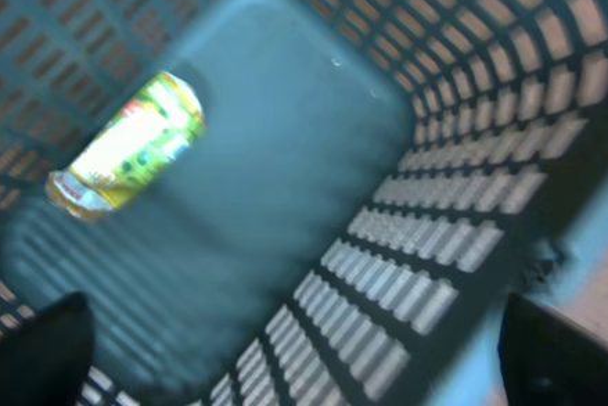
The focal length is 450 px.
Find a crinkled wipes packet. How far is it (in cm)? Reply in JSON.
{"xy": [155, 126], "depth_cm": 36.8}
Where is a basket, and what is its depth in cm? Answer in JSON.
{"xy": [448, 60], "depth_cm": 34.1}
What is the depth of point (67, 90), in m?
0.326
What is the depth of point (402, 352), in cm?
20.0
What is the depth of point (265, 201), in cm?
41.3
